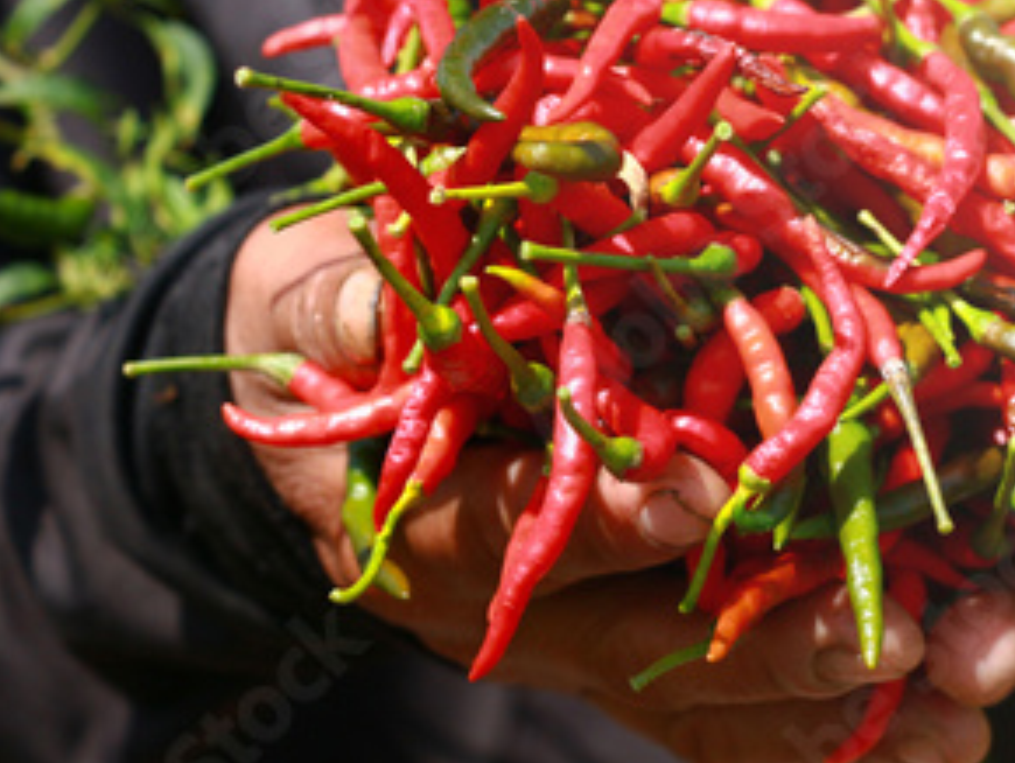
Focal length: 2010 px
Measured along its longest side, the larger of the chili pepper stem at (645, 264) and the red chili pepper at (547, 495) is the red chili pepper.
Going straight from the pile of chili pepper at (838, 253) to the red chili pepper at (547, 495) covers 6.1 cm.
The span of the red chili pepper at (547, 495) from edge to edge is 0.8 cm.
